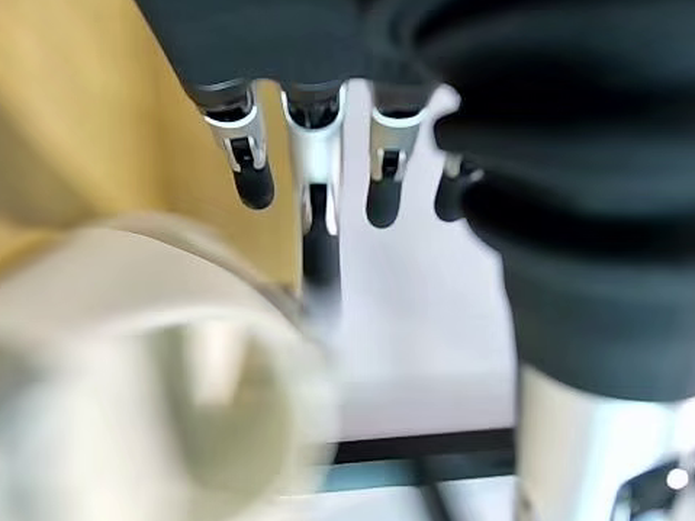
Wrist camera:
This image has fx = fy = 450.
Is the spot at 141,135 nearer the camera than the spot at 343,279 is?
A: No B: Yes
-> B
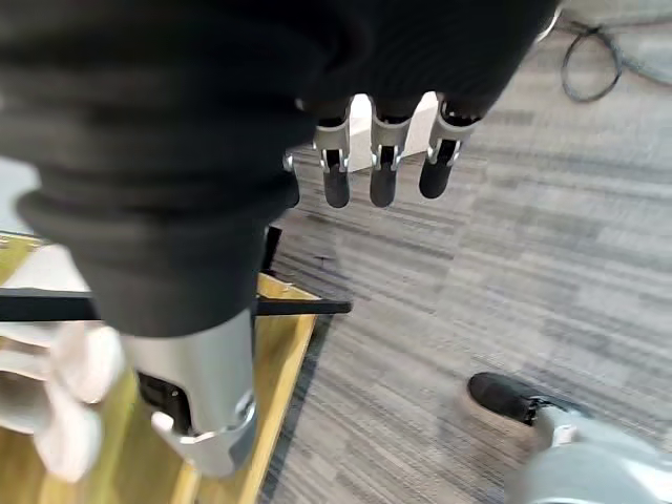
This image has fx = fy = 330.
Is the spot at 92,102 nearer the camera than the spot at 251,373 is?
A: No B: Yes
-> B
